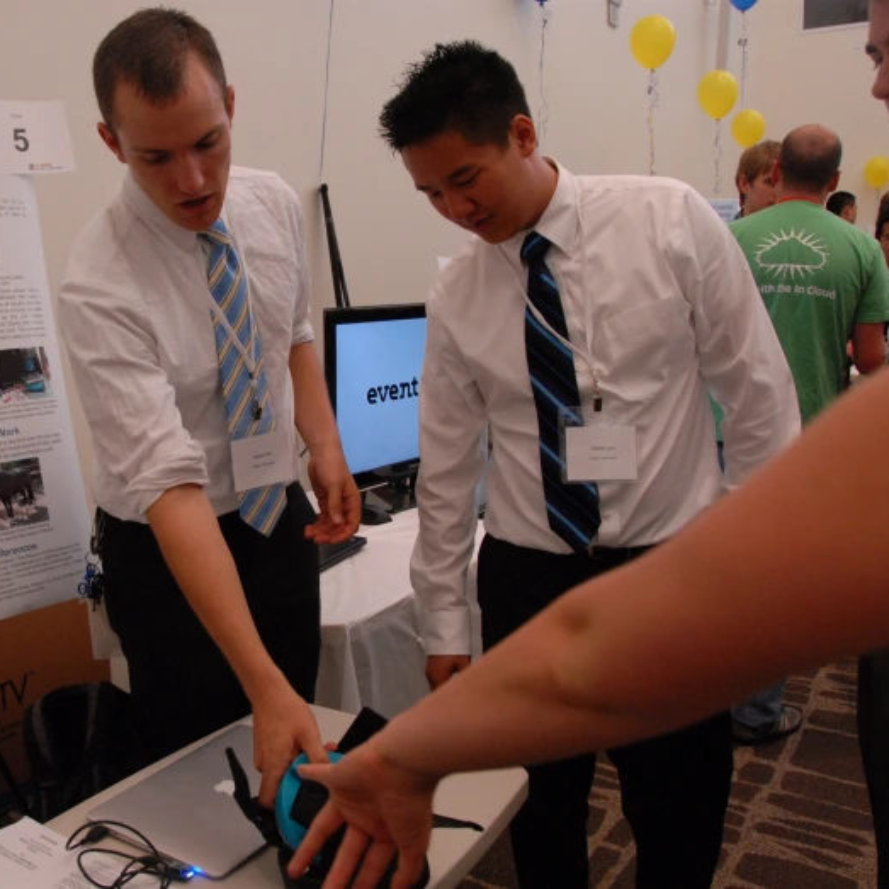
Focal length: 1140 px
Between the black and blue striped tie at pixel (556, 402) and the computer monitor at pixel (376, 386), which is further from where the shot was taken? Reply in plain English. It would be the computer monitor.
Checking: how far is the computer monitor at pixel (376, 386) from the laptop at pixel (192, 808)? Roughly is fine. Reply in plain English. 1.3 meters
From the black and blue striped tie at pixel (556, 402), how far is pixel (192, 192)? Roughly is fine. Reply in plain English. They're about 0.6 meters apart.
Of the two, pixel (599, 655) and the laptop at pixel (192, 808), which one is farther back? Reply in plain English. I'd go with the laptop at pixel (192, 808).
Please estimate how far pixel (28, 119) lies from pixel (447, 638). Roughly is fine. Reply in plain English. It's about 1.1 meters.
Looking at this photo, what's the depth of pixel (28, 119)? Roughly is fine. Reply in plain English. That's 1.9 meters.
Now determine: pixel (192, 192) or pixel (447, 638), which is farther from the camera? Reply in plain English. Pixel (447, 638) is the more distant one.
